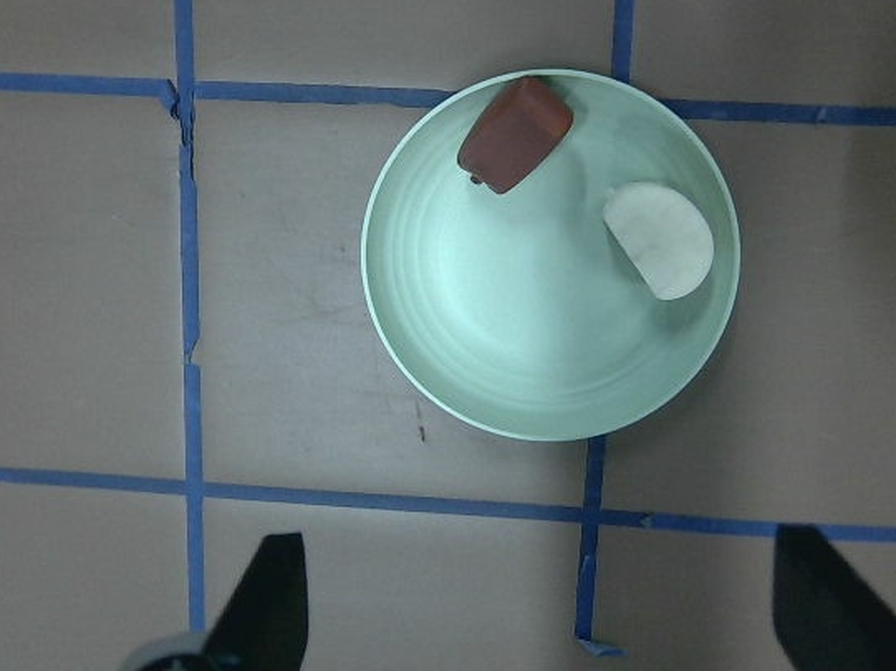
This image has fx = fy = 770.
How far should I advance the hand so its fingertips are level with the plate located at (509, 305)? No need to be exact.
Approx. 28 centimetres.
